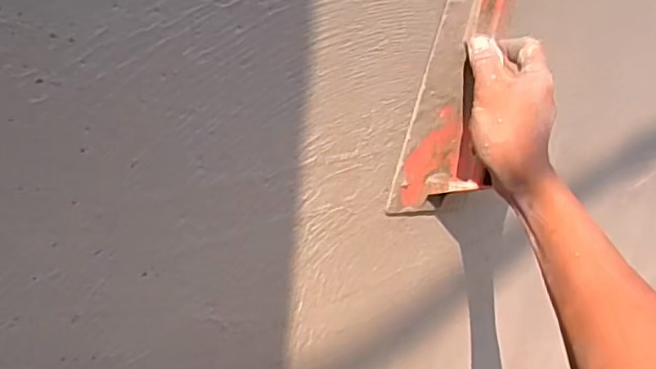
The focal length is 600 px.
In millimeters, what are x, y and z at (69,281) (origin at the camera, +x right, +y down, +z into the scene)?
(-133, 50, 332)

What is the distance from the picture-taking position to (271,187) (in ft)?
1.308

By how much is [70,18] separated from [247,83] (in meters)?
0.102

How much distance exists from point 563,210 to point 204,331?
24.8 centimetres

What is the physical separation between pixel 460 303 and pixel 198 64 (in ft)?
1.380

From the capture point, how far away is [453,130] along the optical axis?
0.506 m

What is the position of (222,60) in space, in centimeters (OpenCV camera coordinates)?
(-5.7, -6.9, 34.3)

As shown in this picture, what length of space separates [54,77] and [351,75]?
188 mm

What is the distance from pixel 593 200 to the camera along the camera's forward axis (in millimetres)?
892

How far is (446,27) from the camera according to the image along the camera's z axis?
453 millimetres

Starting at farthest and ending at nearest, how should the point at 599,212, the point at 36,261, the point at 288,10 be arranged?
the point at 599,212 → the point at 288,10 → the point at 36,261

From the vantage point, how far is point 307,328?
476 mm

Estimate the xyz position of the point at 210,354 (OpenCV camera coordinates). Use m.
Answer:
(-0.077, 0.114, 0.417)

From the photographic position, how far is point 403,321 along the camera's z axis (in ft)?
1.912

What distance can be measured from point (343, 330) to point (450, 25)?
26.6cm

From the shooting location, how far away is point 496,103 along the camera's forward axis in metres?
0.426

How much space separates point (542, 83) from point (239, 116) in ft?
0.744

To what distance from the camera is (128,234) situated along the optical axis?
34.4cm

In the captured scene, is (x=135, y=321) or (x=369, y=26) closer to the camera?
(x=135, y=321)

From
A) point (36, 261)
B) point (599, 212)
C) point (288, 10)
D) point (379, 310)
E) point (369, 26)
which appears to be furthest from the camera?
point (599, 212)

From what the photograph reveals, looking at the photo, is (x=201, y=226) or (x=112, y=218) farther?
(x=201, y=226)

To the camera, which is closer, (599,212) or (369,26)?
(369,26)

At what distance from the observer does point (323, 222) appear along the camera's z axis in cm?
44.7
